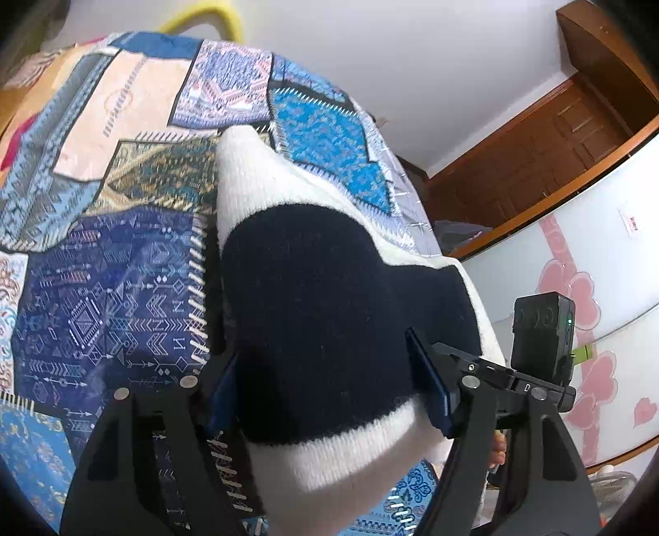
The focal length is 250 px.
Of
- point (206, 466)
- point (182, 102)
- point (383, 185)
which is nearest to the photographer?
point (206, 466)

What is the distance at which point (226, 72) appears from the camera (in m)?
0.343

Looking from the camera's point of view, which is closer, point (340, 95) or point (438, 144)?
point (340, 95)

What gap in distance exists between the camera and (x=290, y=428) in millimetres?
79

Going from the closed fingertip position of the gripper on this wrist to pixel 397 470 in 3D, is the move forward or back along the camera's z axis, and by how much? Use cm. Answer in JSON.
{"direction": "back", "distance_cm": 5.1}

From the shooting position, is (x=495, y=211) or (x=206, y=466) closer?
(x=206, y=466)

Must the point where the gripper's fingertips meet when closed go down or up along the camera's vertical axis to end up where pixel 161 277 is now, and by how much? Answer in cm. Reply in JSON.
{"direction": "up", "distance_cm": 2.6}

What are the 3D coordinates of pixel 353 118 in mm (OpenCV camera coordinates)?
(54, -337, 508)

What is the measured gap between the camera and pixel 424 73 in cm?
118.0

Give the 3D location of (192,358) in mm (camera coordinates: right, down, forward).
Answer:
(-96, 64, 149)

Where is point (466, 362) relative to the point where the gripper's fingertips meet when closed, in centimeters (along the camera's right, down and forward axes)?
(8.8, 2.7, 0.7)

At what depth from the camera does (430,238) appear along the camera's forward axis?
23.45 inches

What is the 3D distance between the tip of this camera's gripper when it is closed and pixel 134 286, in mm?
144

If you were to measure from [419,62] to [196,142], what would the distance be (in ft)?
4.989

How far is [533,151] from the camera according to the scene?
4.425 ft

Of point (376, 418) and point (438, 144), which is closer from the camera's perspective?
point (376, 418)

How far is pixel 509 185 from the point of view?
1.556 metres

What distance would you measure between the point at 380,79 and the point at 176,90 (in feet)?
4.510

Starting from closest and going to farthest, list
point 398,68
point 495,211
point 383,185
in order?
point 383,185, point 398,68, point 495,211

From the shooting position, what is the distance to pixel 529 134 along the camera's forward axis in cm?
136.2

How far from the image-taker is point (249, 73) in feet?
1.231

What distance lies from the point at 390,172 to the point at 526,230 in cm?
97.4

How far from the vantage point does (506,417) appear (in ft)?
0.206

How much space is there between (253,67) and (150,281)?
473 mm

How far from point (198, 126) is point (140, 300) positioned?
0.307 meters

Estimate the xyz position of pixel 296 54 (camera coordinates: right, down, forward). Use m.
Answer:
(-0.173, -1.101, 0.968)

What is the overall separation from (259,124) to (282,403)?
38.8cm
